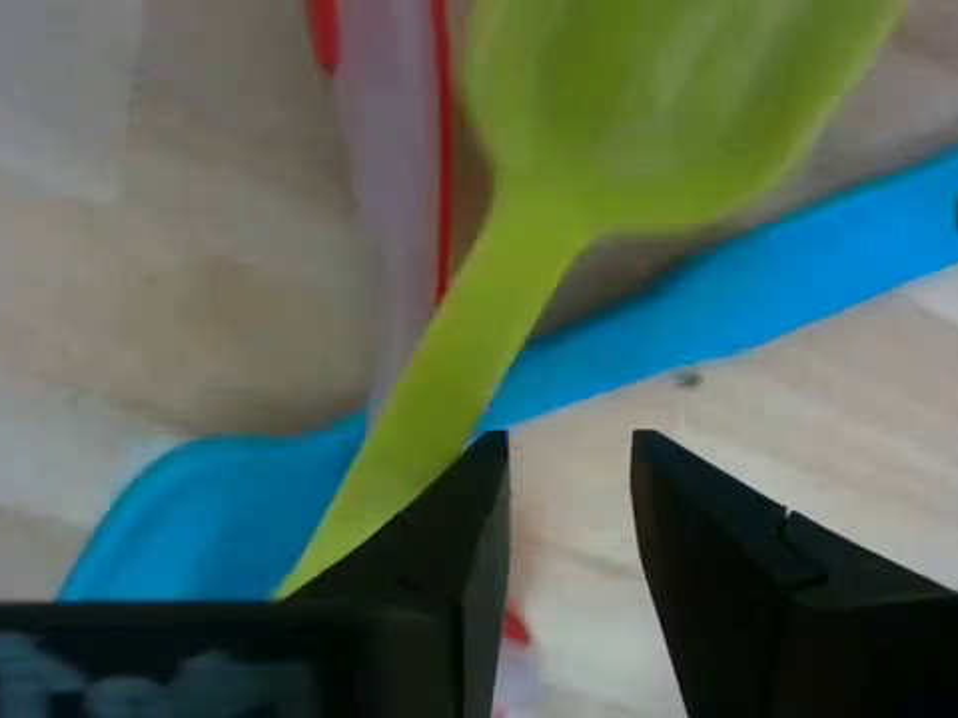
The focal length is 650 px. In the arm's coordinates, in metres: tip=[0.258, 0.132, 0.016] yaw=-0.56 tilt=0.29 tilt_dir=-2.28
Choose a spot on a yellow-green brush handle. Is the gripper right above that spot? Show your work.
Yellow-green brush handle: pixel (525, 300)
Spot straight below the gripper: (584, 402)
Error right in the picture: about -0.011 m
Error up in the picture: about 0.029 m
Picture right, in the arm's axes = (cos(yaw), sin(yaw)) = (cos(-0.56), sin(-0.56)) = (0.847, -0.531)
Picture up, in the arm's axes = (-sin(yaw), cos(yaw)) = (0.531, 0.847)
Move = error right * picture right + error up * picture up = -0.011 * (0.847, -0.531) + 0.029 * (0.531, 0.847) = (0.006, 0.030) m
Target = tip + move = (0.258, 0.132) + (0.006, 0.030) = (0.264, 0.162) m
Distance to move = sqrt(0.006^2 + 0.030^2) = 0.031 m
Lined up (within 0.02 m)? 0.031 >= 0.02, so no
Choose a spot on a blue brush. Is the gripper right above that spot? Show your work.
Blue brush: pixel (825, 220)
Spot straight below the gripper: (584, 402)
Error right in the picture: about 0.037 m
Error up in the picture: about 0.036 m
Picture right, in the arm's axes = (cos(yaw), sin(yaw)) = (cos(-0.56), sin(-0.56)) = (0.847, -0.531)
Picture up, in the arm's axes = (-sin(yaw), cos(yaw)) = (0.531, 0.847)
Move = error right * picture right + error up * picture up = 0.037 * (0.847, -0.531) + 0.036 * (0.531, 0.847) = (0.050, 0.011) m
Target = tip + move = (0.258, 0.132) + (0.050, 0.011) = (0.308, 0.143) m
Distance to move = sqrt(0.050^2 + 0.011^2) = 0.051 m
Lined up (within 0.02 m)? 0.051 >= 0.02, so no
